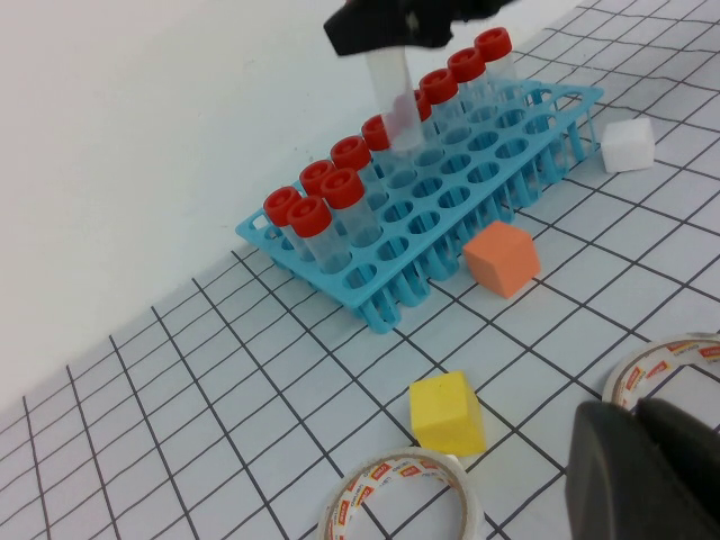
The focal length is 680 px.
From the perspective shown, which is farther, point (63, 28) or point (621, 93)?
point (621, 93)

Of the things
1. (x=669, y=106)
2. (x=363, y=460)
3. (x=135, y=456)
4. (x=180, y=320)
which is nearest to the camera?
(x=363, y=460)

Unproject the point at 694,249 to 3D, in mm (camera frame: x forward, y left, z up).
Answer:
(452, -218, 18)

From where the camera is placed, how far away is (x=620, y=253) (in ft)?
1.57

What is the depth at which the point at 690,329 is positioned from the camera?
406 millimetres

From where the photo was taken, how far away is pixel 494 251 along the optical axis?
18.82 inches

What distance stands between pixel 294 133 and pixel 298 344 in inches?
9.83

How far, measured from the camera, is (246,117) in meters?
0.67

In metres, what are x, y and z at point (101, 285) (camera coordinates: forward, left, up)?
(0.663, 0.251, -0.009)

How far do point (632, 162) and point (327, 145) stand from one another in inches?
12.26

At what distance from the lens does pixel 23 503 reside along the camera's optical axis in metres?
0.55

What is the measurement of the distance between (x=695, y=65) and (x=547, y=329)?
336mm

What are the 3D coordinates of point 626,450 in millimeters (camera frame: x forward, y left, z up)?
(93, -36, -24)

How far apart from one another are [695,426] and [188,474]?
1.452 ft

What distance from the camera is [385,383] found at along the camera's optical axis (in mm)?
476

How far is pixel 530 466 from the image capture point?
15.04 inches

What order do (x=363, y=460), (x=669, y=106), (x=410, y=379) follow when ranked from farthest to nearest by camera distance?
(x=669, y=106), (x=410, y=379), (x=363, y=460)

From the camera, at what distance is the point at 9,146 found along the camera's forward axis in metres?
0.58

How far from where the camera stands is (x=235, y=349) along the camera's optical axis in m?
0.58

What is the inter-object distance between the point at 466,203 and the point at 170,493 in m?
0.30

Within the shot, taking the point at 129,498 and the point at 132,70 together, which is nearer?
the point at 129,498

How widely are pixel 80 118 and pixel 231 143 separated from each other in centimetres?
13.7

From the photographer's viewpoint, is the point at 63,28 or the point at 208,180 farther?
the point at 208,180
